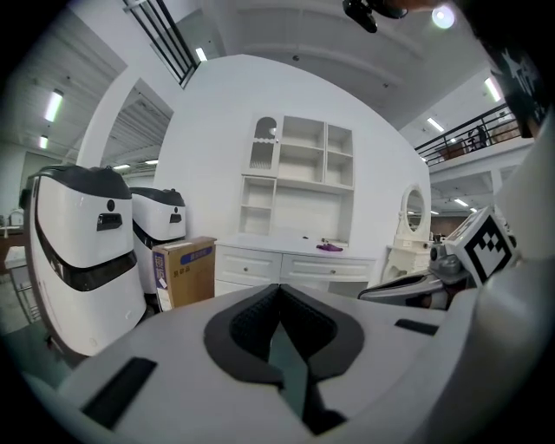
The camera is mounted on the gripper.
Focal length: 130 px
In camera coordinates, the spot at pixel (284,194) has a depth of 1277 millimetres.
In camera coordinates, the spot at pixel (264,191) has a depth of 1275 millimetres.
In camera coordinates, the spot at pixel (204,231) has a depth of 1263 millimetres.
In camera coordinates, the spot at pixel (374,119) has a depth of 1248 millimetres.
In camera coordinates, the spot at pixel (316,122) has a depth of 1041 millimetres.
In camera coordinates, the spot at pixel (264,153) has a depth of 1026 millimetres.
